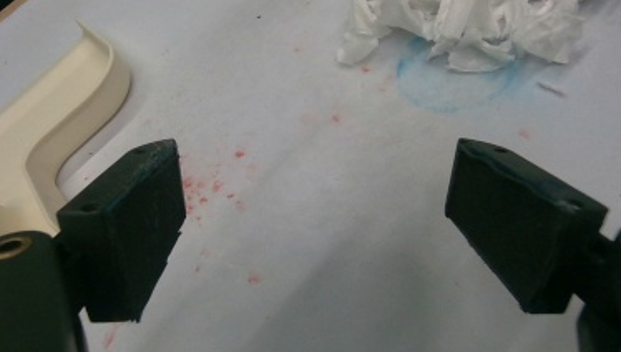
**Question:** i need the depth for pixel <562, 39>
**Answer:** 15 centimeters

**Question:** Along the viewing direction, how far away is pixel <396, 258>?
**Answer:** 12 centimeters

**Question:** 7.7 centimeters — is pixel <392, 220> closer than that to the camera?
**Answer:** no

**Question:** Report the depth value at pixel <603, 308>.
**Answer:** 6 centimeters

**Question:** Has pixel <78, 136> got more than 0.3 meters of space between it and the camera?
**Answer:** no

